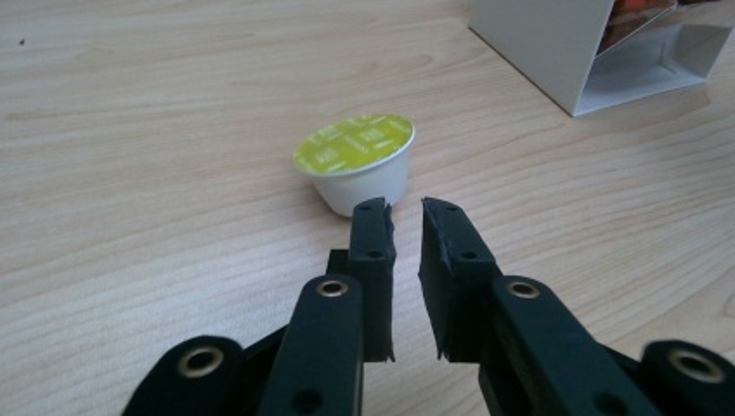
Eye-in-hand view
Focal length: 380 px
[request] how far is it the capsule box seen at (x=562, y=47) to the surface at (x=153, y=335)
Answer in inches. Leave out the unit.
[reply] 10.5
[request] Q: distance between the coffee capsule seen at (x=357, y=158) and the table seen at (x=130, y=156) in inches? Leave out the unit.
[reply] 4.8
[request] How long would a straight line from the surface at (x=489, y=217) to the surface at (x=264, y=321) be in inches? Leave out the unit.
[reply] 4.6
